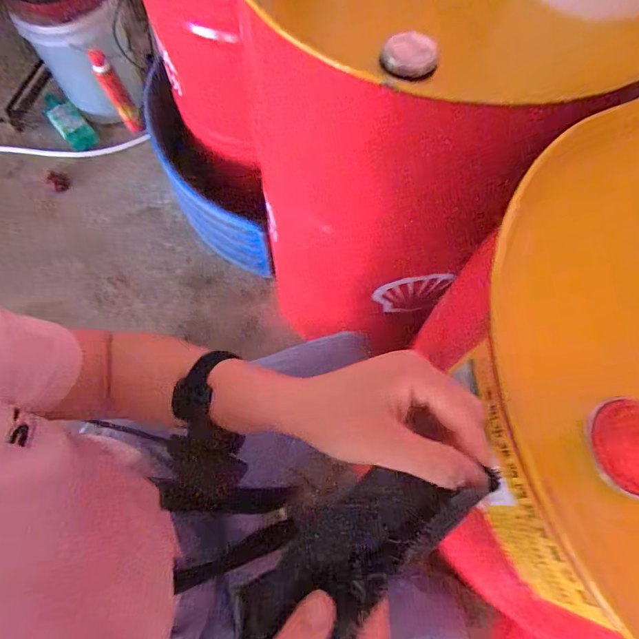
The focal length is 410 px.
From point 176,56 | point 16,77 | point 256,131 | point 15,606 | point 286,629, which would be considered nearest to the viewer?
point 286,629

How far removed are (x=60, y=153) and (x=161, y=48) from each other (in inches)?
28.88

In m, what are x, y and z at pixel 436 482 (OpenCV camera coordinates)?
(0.063, 0.087, 0.217)

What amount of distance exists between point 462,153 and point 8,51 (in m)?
1.501

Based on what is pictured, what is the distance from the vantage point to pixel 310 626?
21.6 centimetres

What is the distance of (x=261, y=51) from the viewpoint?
0.928m

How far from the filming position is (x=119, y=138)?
1.531 m

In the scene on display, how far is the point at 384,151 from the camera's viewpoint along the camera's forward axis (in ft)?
3.934

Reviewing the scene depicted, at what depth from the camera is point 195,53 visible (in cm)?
98.8

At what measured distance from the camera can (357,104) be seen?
3.515ft

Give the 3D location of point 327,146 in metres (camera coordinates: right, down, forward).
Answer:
(0.023, -0.504, 1.182)

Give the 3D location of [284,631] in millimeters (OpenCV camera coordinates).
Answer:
(-19, 166, 216)

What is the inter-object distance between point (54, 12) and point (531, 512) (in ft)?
5.682

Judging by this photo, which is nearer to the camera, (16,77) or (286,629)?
(286,629)

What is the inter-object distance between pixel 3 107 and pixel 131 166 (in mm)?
454

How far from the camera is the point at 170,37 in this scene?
3.218 ft

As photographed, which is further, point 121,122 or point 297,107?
point 121,122

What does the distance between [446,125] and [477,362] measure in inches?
37.40

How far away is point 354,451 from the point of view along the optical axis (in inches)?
9.30

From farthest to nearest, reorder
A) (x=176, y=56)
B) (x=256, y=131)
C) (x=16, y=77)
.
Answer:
(x=16, y=77), (x=256, y=131), (x=176, y=56)

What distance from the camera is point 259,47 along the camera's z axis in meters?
0.919

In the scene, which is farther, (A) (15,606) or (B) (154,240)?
(B) (154,240)

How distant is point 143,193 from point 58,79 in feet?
1.597
